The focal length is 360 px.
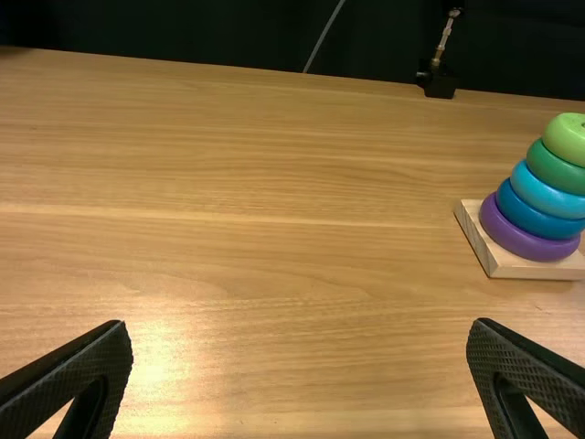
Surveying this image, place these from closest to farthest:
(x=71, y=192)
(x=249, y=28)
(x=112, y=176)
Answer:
(x=71, y=192), (x=112, y=176), (x=249, y=28)

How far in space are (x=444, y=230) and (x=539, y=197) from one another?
0.281 ft

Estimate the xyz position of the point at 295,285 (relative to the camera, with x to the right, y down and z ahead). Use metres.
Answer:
(0.000, 0.050, 0.263)

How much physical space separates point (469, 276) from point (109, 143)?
368 millimetres

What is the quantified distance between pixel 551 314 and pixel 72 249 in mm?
365

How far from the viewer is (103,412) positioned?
70mm

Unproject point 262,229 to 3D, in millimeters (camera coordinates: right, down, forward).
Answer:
(-28, 10, 303)

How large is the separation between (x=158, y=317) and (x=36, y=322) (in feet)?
0.239

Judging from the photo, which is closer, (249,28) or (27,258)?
(27,258)

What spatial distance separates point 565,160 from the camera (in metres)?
0.243

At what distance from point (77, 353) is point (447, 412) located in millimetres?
209

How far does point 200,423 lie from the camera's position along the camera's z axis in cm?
18.8

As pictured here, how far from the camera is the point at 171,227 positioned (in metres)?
0.292

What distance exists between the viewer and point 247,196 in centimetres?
33.2

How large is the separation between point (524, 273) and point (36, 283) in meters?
0.361

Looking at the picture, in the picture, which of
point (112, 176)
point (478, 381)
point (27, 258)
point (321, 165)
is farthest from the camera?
point (321, 165)

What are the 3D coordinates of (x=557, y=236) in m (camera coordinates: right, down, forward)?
(0.198, 0.014, 0.268)

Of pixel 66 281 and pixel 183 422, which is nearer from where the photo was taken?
pixel 183 422

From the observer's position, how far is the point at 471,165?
0.423m

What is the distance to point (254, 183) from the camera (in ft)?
1.142

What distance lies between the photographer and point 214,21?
535 mm

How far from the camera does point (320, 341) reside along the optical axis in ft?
0.760
